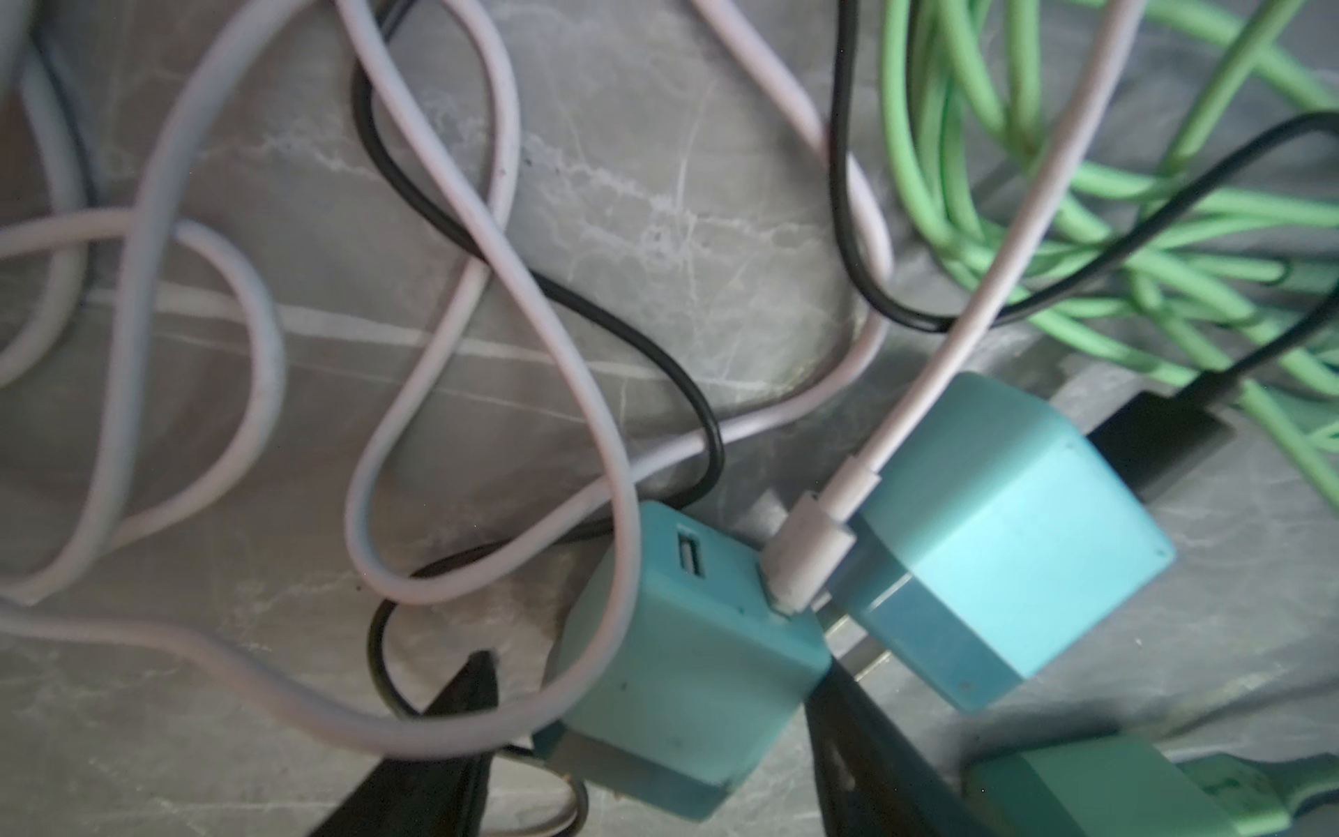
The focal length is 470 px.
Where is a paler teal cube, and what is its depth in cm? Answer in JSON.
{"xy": [1015, 536], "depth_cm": 7.5}
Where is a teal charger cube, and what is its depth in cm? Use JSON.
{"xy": [696, 637], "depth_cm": 7.5}
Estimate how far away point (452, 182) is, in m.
0.076
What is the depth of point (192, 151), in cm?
7.5
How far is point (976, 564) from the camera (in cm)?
7.6
